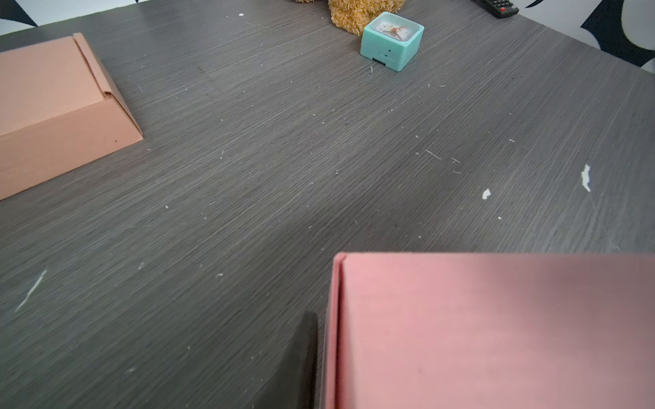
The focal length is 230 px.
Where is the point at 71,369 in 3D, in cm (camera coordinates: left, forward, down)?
(14.7, 12.7, 9.1)

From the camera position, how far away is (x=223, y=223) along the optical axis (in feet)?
0.573

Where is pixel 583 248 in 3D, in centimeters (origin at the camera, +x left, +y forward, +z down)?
(-20.0, 18.5, 4.1)

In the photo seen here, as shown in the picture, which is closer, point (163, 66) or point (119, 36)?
point (163, 66)

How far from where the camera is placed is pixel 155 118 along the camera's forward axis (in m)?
0.222

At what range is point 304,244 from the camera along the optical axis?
0.171 m

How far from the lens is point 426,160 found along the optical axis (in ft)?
0.721

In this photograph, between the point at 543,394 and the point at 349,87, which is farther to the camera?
the point at 349,87

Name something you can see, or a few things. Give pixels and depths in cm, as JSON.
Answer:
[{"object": "paper box", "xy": [496, 329], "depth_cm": 5.8}]

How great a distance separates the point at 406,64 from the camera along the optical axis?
11.68 inches

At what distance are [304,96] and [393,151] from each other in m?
0.114

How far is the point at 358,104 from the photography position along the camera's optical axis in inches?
9.93

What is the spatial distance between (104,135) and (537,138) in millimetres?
410

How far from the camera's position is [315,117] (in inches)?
9.37

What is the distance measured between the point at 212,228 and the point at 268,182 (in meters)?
0.054

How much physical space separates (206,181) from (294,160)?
2.98 inches

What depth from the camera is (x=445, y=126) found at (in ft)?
0.802

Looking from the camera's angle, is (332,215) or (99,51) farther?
(99,51)
